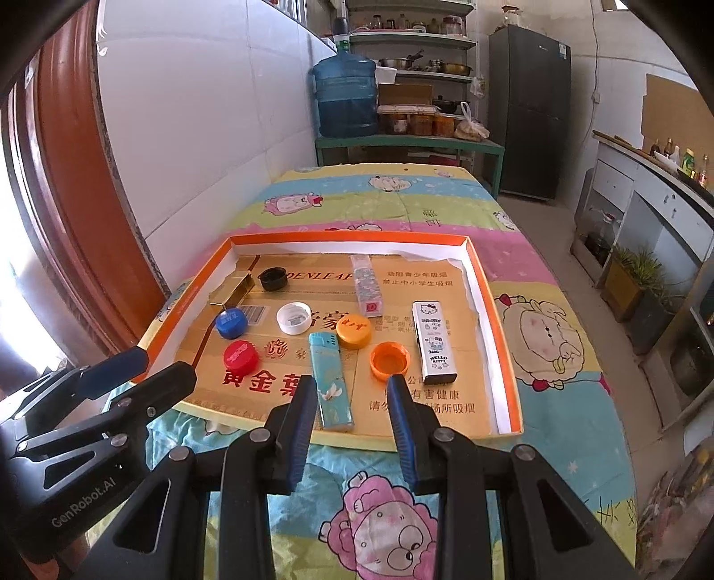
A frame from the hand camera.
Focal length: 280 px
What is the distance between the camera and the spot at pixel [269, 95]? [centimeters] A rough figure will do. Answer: 54 cm
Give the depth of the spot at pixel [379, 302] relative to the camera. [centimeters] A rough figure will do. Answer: 24 cm
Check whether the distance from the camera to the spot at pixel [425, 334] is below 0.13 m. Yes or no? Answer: no
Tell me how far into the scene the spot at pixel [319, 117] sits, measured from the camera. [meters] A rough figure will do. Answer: 0.97 m
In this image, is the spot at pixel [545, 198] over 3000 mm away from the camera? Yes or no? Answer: no
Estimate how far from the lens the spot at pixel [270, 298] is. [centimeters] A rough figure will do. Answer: 28 cm
